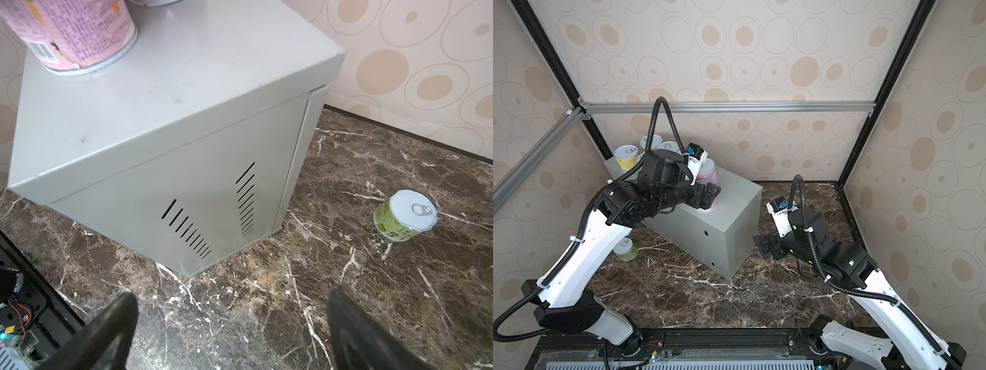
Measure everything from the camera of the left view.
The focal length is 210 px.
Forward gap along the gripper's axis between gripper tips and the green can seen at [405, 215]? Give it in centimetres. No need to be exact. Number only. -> 24
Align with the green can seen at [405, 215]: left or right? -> right
